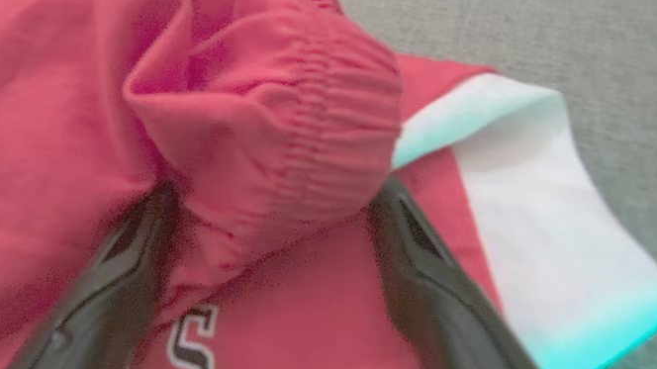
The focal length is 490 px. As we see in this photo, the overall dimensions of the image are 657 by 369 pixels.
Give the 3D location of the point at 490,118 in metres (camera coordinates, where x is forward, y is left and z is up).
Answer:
(0.111, -0.035, 0.015)

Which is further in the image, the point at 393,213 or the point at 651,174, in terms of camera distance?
the point at 651,174

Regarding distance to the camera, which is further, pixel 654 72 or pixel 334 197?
pixel 654 72

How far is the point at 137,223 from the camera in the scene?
91 millimetres

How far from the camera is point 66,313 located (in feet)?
0.234

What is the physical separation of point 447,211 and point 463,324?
36 mm

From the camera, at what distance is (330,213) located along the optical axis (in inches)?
3.35

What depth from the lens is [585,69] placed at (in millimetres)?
153

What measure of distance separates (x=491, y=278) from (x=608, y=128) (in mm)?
67

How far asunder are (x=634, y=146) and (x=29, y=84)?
14.3 cm

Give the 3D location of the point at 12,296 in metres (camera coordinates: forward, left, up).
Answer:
(0.082, 0.056, -0.020)

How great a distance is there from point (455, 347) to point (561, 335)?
1.09 inches

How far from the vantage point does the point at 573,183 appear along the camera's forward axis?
0.350 ft

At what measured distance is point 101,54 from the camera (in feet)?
0.263

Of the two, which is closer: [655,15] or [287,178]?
[287,178]

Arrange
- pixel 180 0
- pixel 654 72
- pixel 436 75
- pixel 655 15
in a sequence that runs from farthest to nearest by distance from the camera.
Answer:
pixel 655 15 → pixel 654 72 → pixel 436 75 → pixel 180 0

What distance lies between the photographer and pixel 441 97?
0.112 meters

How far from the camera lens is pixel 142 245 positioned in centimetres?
8.4

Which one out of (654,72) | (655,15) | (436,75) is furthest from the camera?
(655,15)

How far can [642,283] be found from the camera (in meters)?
0.091

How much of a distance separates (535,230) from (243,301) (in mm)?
59

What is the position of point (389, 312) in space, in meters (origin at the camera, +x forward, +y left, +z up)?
(0.090, -0.011, -0.023)

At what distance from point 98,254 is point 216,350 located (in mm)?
27
